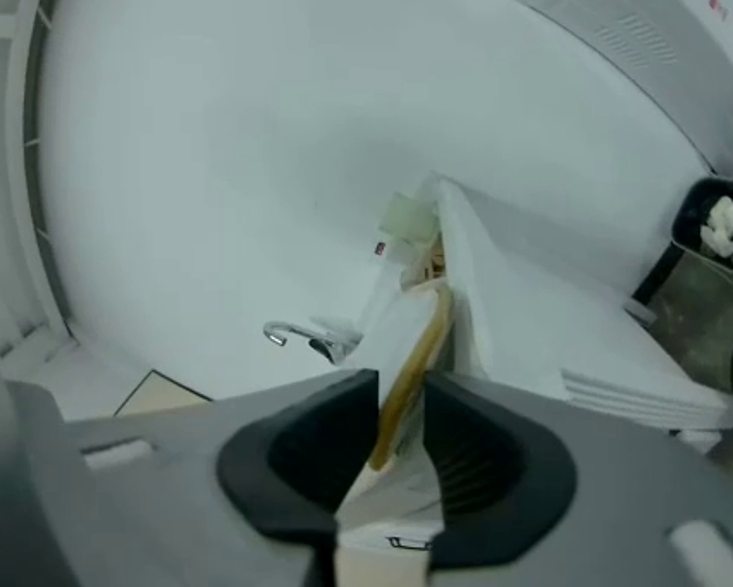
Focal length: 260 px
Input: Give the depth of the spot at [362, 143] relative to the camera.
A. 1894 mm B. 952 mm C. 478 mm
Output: C
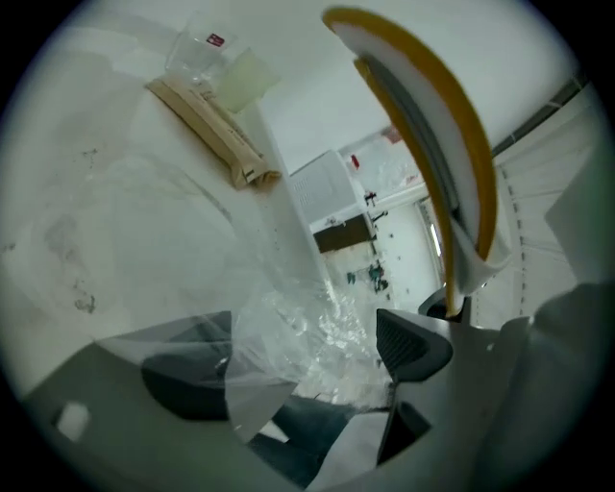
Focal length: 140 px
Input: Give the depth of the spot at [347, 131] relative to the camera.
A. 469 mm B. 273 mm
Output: A
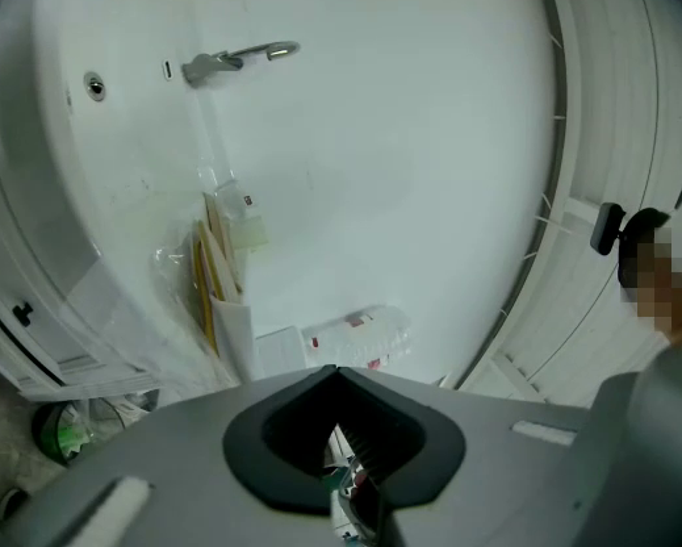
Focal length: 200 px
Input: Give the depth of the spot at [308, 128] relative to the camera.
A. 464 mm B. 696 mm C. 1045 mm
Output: A
